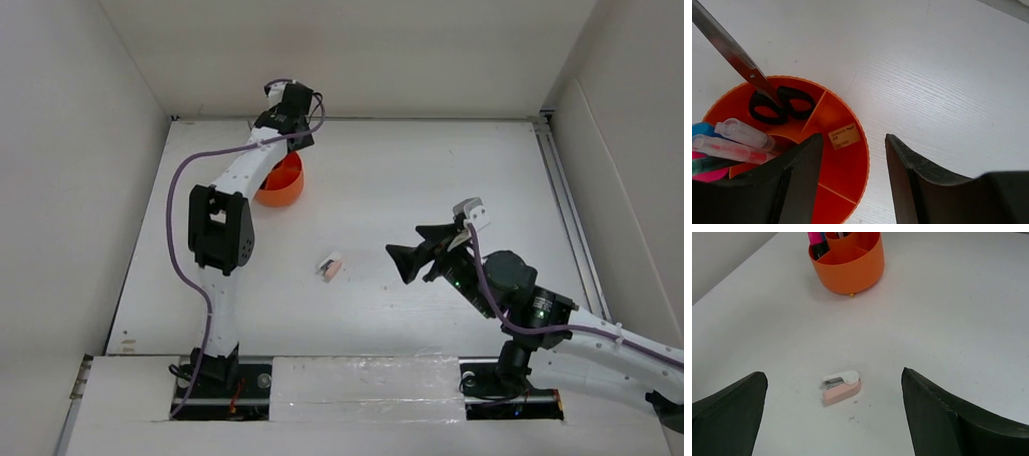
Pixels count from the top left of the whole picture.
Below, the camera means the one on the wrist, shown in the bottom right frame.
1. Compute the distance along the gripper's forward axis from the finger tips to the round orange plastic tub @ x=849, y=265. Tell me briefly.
34.9 centimetres ahead.
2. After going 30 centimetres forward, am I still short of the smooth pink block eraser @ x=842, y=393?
Nope
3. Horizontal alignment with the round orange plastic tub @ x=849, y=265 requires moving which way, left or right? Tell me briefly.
My answer: right.
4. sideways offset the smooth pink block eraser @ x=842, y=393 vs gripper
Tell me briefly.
0.5 centimetres to the right or so.
